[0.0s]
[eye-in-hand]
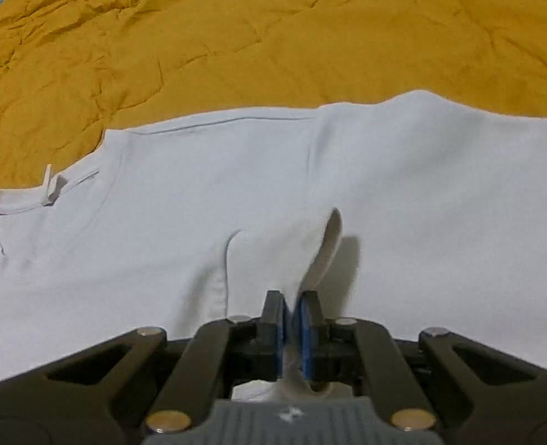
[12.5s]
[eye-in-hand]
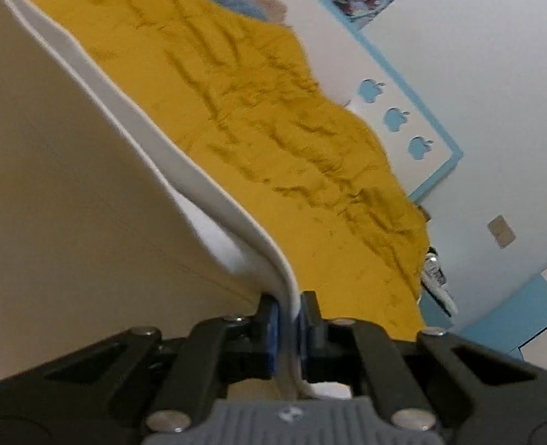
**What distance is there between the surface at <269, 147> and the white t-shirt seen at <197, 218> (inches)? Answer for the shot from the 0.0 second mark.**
2.4 in

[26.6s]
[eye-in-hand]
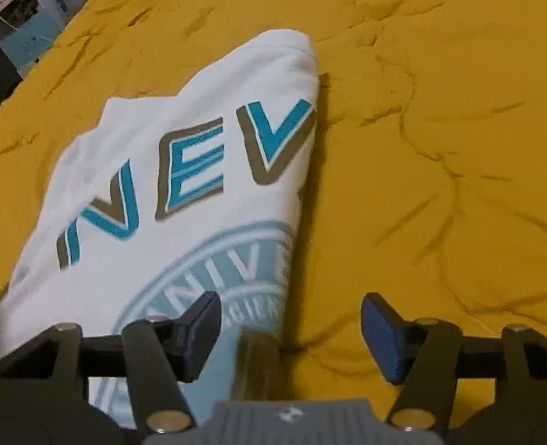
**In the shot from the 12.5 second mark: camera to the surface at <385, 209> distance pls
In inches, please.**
53.6 in

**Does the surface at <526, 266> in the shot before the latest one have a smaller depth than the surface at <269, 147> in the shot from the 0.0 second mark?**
nope

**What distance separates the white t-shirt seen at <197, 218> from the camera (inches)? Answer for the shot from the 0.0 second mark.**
9.6 in

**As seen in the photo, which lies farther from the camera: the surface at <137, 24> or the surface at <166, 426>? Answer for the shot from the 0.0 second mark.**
the surface at <137, 24>

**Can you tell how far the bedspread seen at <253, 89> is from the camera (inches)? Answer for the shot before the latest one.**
50.2 in

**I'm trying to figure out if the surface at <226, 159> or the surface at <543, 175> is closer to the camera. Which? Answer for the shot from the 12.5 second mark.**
the surface at <226, 159>

